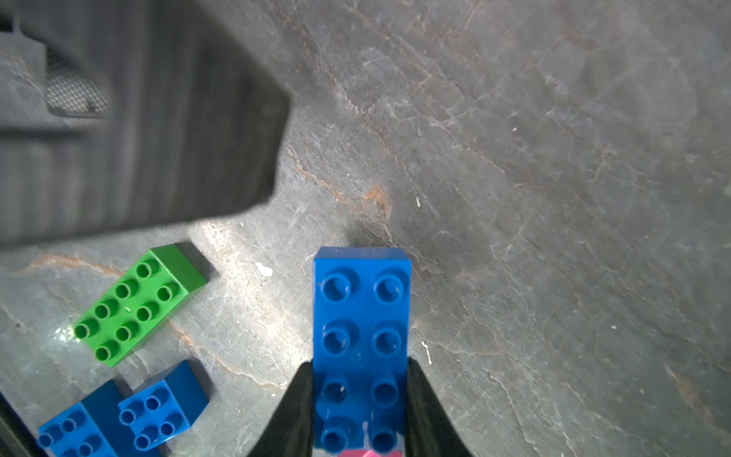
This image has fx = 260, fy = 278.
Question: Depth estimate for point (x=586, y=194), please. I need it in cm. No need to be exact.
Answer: 16 cm.

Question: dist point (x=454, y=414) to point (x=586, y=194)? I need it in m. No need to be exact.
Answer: 0.16 m.

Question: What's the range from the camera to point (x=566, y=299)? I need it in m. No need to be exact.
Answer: 0.17 m.

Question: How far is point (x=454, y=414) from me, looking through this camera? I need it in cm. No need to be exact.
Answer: 17 cm.

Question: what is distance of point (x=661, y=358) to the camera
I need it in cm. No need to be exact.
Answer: 17 cm.

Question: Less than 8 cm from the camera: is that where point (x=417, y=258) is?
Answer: No.

